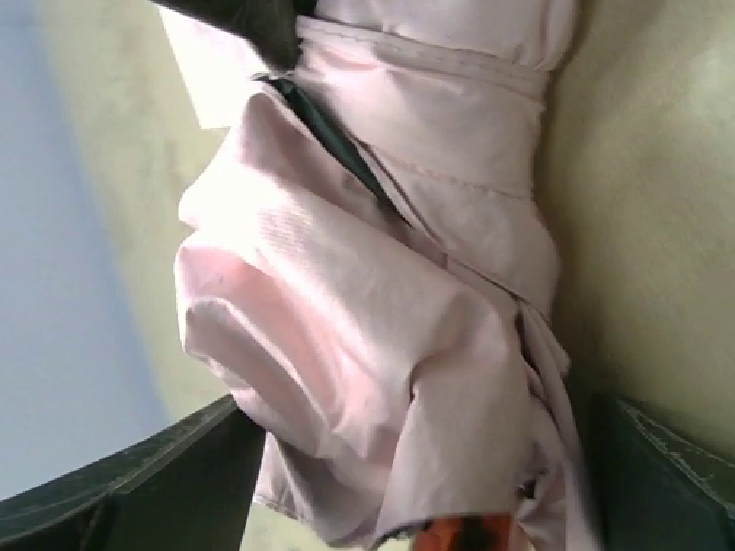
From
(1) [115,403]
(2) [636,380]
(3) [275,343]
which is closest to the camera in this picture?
(3) [275,343]

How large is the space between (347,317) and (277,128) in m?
0.04

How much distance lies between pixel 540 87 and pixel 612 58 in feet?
0.06

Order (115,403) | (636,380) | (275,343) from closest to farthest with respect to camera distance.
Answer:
(275,343), (636,380), (115,403)

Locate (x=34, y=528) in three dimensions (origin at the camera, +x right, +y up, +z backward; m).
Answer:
(-0.037, -0.029, -0.075)

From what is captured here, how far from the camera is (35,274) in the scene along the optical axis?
0.67 metres

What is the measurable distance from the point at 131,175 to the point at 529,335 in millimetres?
470

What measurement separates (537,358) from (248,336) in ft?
0.18

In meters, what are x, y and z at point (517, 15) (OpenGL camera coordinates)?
(0.028, 0.049, -0.116)

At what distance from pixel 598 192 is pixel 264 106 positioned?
74 mm

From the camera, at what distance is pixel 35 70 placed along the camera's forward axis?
2.535 ft

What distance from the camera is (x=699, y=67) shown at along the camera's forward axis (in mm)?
112

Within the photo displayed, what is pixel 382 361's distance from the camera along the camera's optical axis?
4.12 inches

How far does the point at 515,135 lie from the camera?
125mm

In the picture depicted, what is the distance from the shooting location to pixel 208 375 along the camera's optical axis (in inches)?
18.31

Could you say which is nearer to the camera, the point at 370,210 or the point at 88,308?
the point at 370,210

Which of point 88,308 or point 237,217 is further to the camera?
point 88,308

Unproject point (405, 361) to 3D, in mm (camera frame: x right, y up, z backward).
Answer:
(6, -14, -104)

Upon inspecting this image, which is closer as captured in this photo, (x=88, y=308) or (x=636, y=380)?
(x=636, y=380)

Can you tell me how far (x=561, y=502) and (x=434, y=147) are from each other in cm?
7.8

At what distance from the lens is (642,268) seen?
13.1 centimetres

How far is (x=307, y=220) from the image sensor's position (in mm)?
115

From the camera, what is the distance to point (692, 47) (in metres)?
0.11
